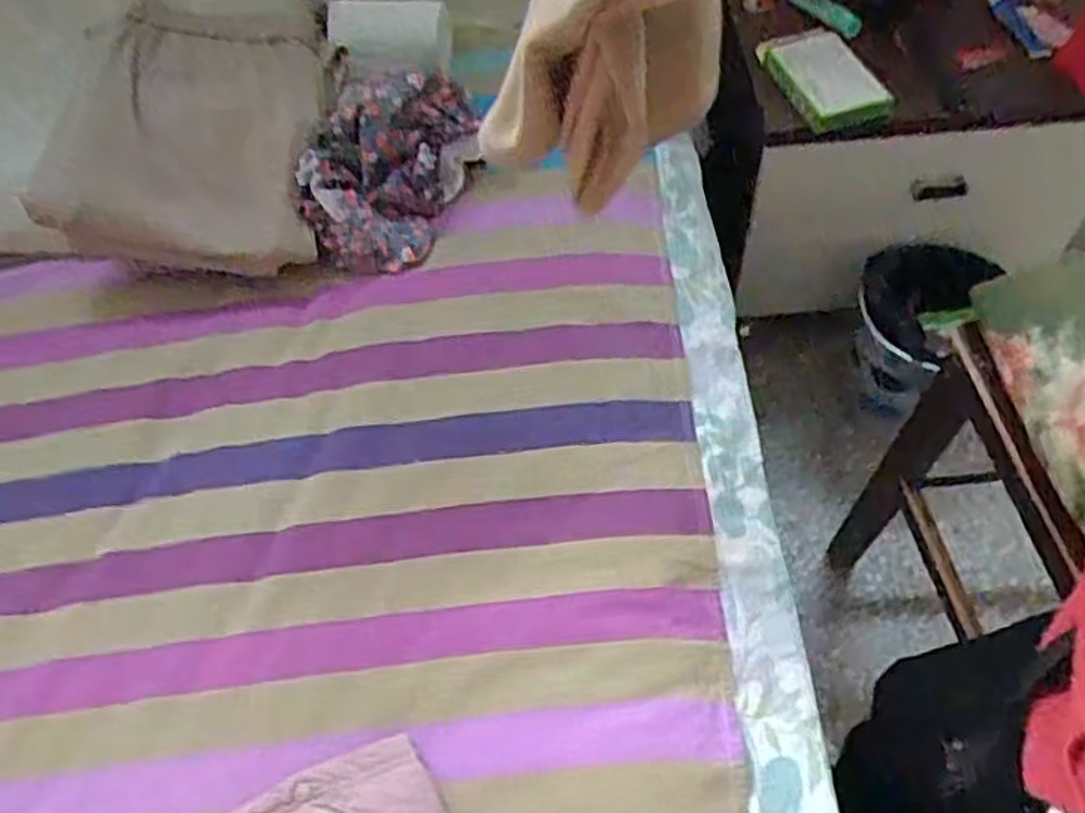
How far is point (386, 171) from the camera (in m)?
0.849
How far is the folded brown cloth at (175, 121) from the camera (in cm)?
89.5
